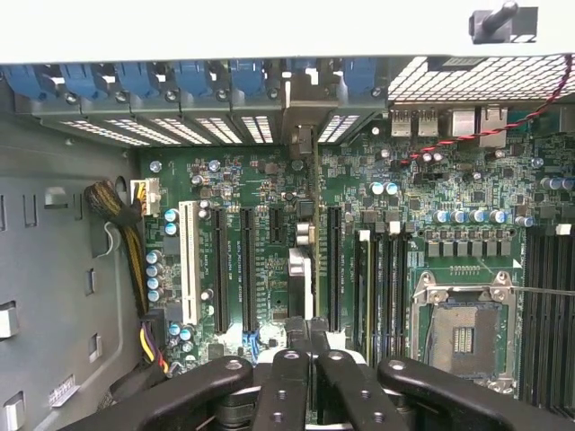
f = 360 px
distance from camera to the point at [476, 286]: 253 mm
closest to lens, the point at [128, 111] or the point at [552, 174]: the point at [128, 111]
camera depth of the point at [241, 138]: 215 mm
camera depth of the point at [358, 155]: 250 mm
